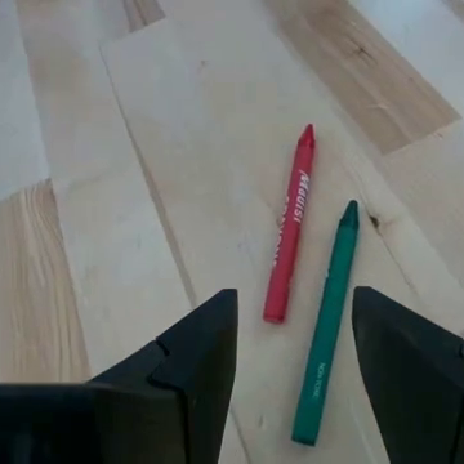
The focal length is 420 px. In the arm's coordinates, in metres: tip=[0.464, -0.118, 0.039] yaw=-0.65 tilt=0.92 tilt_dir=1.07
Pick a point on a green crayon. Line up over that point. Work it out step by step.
Green crayon: at (328, 324)
Going straight down, the gripper lands at: (311, 348)
Gap right in the image: about 0.007 m
Gap up in the image: about 0.008 m
Image right, in the arm's axes = (cos(yaw), sin(yaw)) = (cos(-0.65), sin(-0.65)) = (0.796, -0.605)
Image up, in the arm's axes = (-sin(yaw), cos(yaw)) = (0.605, 0.796)
Move = gap right * image right + gap up * image up = 0.007 * (0.796, -0.605) + 0.008 * (0.605, 0.796) = (0.010, 0.002) m
New position = tip + move = (0.464, -0.118) + (0.010, 0.002) = (0.474, -0.116) m
Distance to move = sqrt(0.010^2 + 0.002^2) = 0.010 m
Lined up already (within 0.02 m)? 0.010 < 0.02, so yes
